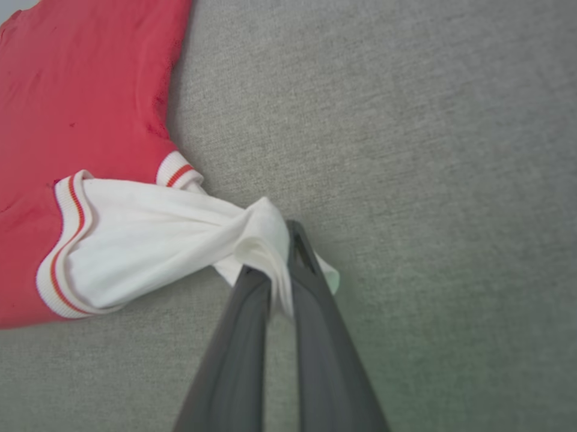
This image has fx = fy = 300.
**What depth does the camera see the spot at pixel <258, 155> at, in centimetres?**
13.5 centimetres

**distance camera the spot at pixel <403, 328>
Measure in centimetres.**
10.3 centimetres

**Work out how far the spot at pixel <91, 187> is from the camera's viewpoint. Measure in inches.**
5.7 inches

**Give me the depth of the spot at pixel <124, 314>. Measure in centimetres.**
14.0 centimetres

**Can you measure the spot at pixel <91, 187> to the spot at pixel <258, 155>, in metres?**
0.089 metres

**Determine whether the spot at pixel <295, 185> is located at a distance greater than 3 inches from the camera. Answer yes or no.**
yes

